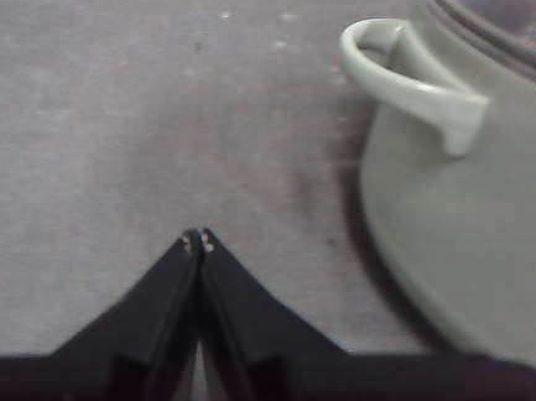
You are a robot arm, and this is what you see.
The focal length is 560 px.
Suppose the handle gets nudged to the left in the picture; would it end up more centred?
yes
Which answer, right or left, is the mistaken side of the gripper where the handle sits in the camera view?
left
